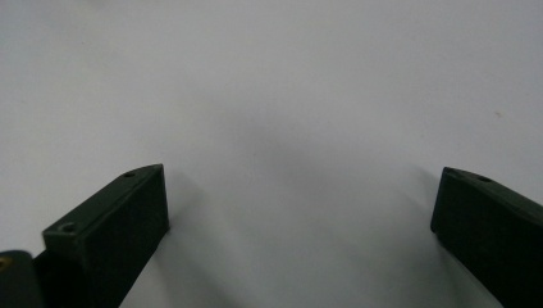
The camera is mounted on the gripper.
Measured from the camera, point x=227, y=130 is 11.4 centimeters away.
The distance between the lens and point x=259, y=207 is 10.0 centimeters.
The camera depth at point x=538, y=193 is 10.1 centimeters.
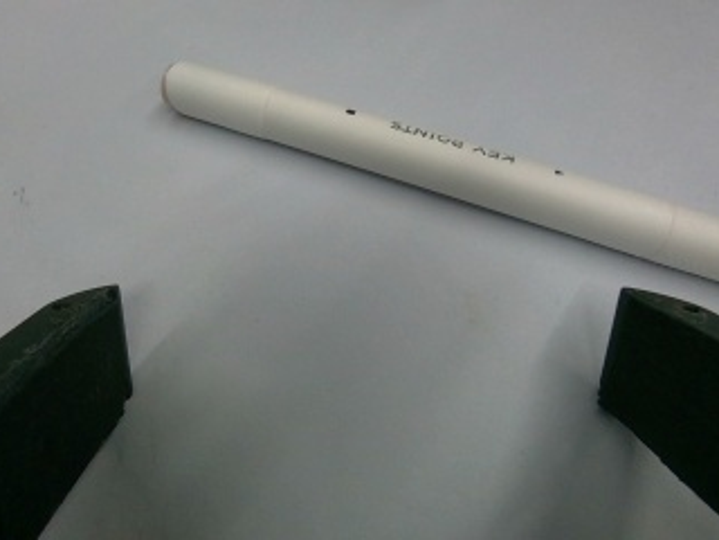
Measured from the camera, point x=540, y=241 is 11.7 centimeters away.
The distance between the lens and point x=520, y=55 is 14.5 centimeters.
The camera depth at point x=194, y=25 is 14.3 centimeters.
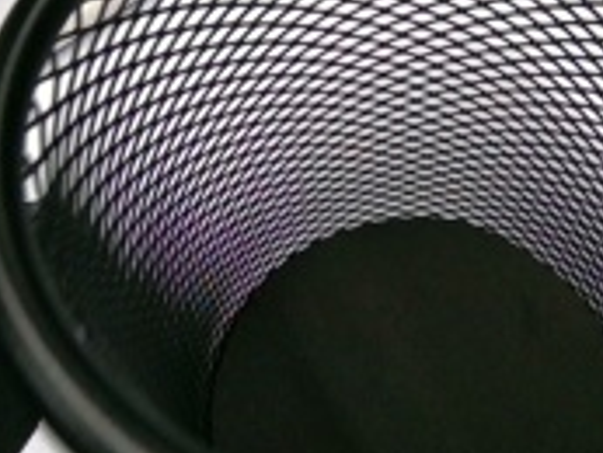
Measured from the camera, point x=517, y=430 is 14.5 centimeters away.
The distance between the lens and point x=493, y=371 is 15.1 centimeters.
The camera depth at point x=318, y=440 is 14.7 centimeters.
